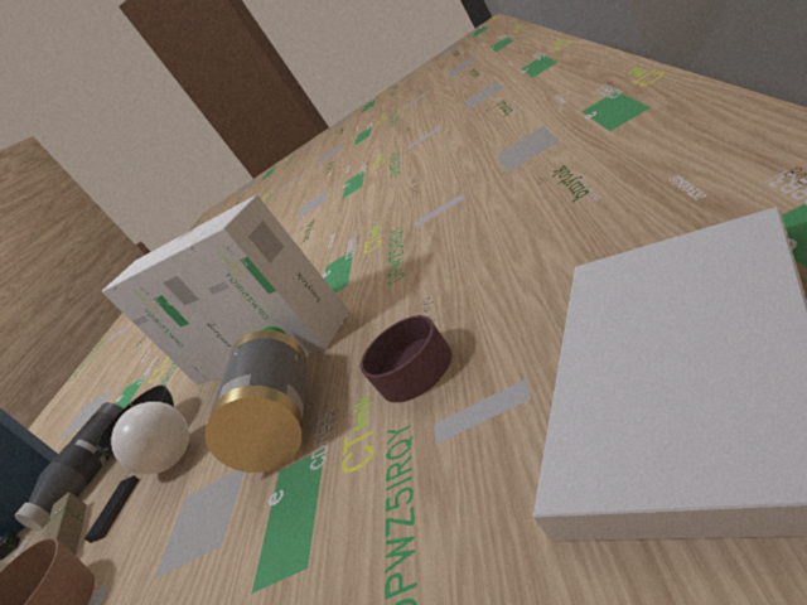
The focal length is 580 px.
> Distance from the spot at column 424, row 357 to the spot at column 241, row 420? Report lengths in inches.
roughly 5.6 inches
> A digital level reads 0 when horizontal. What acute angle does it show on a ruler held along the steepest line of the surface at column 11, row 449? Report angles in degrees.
roughly 90°
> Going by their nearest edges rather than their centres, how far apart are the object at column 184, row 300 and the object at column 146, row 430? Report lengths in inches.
roughly 3.2 inches
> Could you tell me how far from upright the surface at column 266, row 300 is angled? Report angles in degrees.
roughly 0°
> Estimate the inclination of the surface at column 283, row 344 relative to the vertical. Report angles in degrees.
roughly 27°
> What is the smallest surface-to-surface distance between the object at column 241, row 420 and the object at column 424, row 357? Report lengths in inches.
roughly 2.2 inches
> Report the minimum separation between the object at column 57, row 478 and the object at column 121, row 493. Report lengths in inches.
roughly 3.0 inches
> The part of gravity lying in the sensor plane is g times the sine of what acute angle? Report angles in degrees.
roughly 65°
